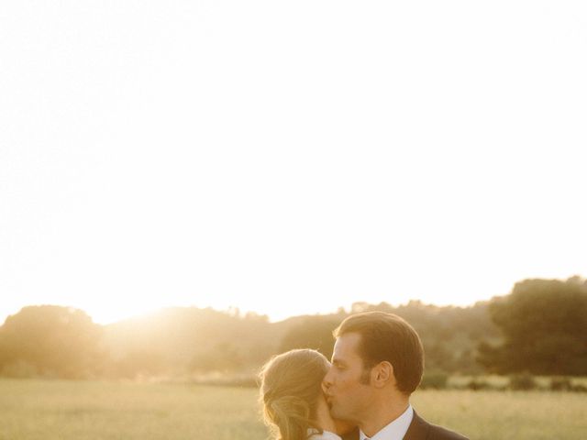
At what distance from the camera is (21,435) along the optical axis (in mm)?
16500

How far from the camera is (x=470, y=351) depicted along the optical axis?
130ft

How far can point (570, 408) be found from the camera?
1783 centimetres

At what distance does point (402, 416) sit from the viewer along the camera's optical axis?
3828 millimetres

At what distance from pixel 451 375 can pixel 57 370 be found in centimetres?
2426

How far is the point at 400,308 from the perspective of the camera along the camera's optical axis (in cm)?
4984

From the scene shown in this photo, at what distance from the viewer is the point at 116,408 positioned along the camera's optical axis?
23797 mm

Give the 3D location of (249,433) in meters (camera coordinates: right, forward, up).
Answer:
(-0.85, 16.33, -4.09)

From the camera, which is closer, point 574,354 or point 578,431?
point 578,431

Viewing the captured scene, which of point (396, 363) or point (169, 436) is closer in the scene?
point (396, 363)

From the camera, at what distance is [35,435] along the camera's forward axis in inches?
651

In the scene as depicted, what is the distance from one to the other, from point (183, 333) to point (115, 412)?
27.2 metres

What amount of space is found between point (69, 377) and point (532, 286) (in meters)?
25.4

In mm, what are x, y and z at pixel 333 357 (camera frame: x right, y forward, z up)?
(185, 3953, -642)

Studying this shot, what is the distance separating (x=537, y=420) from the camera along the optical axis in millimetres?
16453

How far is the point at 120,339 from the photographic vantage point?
4831 cm

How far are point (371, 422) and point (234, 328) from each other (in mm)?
49377

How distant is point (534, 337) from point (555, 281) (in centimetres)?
409

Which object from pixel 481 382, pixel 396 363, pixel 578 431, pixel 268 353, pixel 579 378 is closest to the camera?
pixel 396 363

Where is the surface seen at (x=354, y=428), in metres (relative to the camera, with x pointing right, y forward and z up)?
(0.31, 4.29, -1.05)

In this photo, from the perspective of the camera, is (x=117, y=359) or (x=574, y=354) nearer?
(x=574, y=354)

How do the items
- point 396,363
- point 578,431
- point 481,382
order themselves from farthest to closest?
1. point 481,382
2. point 578,431
3. point 396,363

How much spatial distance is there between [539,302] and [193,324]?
67.9ft
